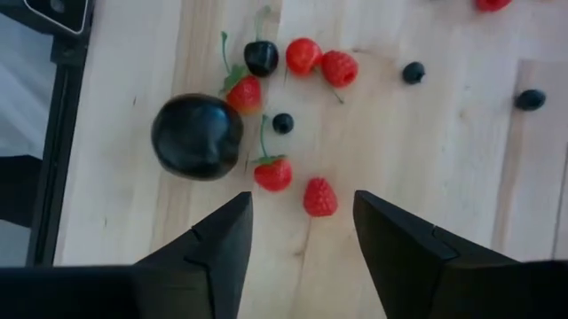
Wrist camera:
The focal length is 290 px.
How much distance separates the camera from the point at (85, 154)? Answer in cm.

Its depth is about 21.5 centimetres.

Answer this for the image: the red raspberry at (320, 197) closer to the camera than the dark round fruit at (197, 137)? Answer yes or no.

no

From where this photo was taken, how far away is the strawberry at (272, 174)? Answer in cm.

The depth is 19.8 centimetres.

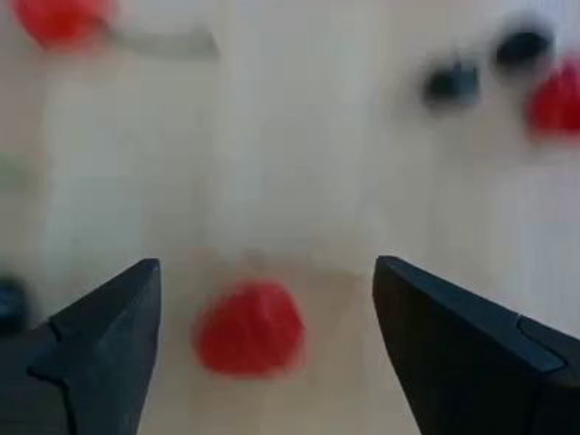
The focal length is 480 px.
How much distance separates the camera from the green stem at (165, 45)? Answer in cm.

Its depth is about 13.8 centimetres.

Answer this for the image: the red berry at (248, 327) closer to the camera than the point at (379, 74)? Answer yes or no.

yes

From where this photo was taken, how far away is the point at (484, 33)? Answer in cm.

The depth is 15.9 centimetres.

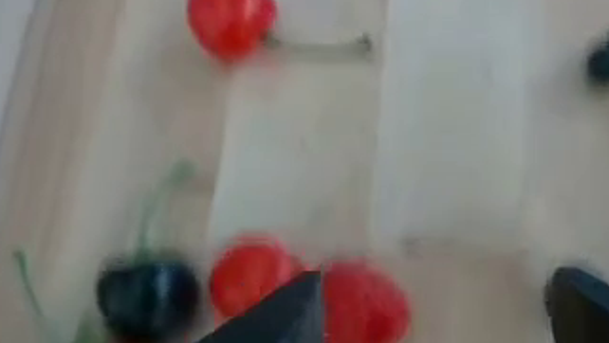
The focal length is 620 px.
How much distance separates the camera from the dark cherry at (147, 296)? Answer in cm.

Its depth is about 15.8 centimetres.

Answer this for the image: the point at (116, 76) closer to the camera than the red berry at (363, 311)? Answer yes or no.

no

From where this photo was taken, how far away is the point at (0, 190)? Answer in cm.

The depth is 20.4 centimetres.

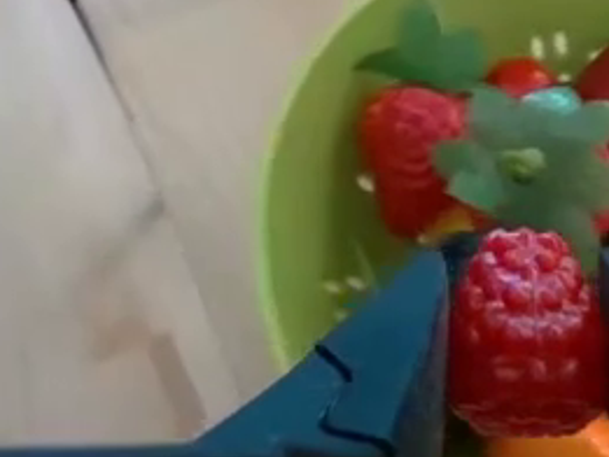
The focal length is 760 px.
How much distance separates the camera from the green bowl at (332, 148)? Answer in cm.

Its depth is about 16.3 centimetres.

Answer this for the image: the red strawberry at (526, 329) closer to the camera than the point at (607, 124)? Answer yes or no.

yes

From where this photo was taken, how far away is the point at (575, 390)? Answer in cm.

The depth is 9.2 centimetres.

